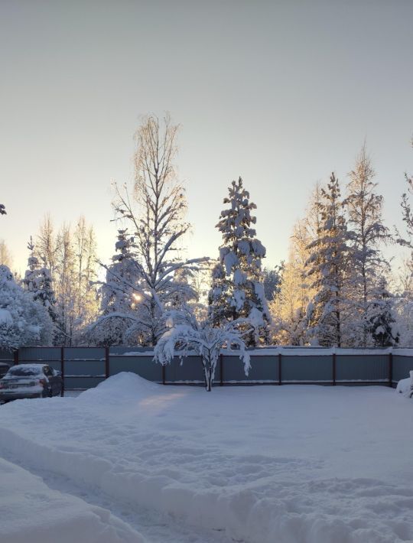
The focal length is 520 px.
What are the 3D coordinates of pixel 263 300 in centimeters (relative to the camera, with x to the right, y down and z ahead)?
(324, 163, 2959)

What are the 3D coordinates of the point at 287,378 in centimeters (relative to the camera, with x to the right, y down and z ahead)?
(343, 449, 2195)

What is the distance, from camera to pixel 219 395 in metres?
19.0

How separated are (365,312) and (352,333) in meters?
1.67

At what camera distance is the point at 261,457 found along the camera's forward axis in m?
8.30

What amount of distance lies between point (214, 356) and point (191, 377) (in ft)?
8.12

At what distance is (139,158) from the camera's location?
90.6ft

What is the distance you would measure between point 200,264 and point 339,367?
8669 millimetres

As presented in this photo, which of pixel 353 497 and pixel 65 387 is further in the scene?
pixel 65 387

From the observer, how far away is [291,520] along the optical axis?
558 centimetres

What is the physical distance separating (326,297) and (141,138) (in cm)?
1421

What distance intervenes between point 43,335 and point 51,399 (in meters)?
16.1

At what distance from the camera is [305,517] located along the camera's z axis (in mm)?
5613

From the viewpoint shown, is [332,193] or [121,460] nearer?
[121,460]

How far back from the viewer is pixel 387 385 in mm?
22000

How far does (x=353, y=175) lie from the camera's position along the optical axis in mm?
32719

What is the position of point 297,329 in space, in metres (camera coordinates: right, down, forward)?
(6.33, 4.03, 36.41)

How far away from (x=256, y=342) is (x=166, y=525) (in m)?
23.8

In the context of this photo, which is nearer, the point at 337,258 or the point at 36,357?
the point at 36,357

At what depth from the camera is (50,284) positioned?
146 ft

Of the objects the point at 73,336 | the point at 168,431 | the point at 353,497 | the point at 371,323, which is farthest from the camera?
the point at 73,336

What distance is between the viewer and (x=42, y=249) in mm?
47125

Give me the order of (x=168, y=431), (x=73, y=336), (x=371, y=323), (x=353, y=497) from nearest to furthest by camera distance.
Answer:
1. (x=353, y=497)
2. (x=168, y=431)
3. (x=371, y=323)
4. (x=73, y=336)
